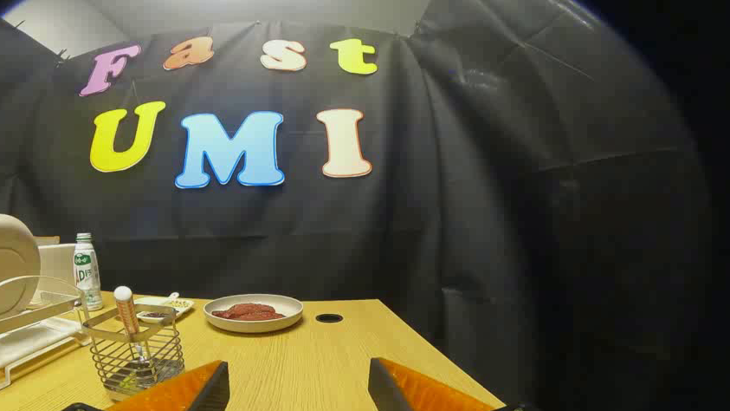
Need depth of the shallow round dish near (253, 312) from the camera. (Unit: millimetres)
466 mm
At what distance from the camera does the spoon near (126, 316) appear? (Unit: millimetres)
163 mm
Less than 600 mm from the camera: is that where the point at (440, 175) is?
No
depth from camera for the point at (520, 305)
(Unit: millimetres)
577 mm
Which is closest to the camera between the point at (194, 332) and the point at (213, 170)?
The point at (194, 332)
